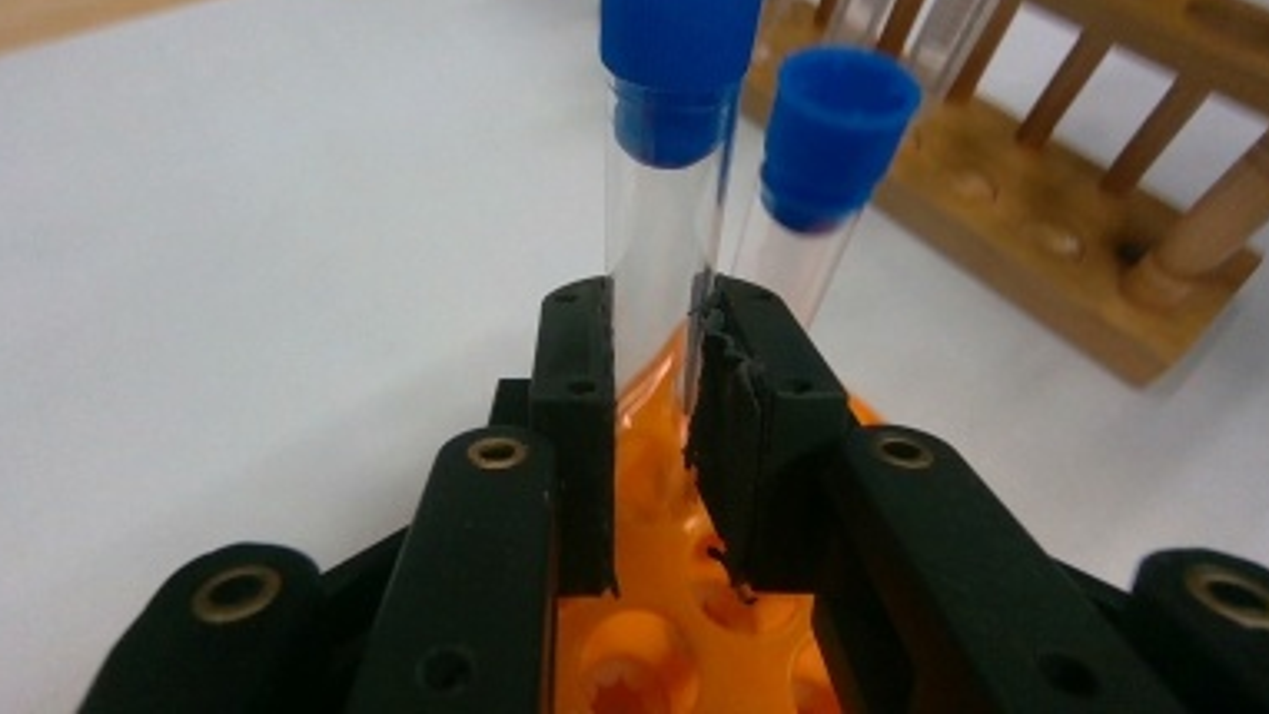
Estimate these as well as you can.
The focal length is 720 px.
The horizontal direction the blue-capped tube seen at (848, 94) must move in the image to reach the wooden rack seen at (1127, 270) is right.
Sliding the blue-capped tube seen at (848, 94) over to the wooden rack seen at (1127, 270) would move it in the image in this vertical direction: down.
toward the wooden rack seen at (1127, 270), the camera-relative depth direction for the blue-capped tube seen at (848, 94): farther
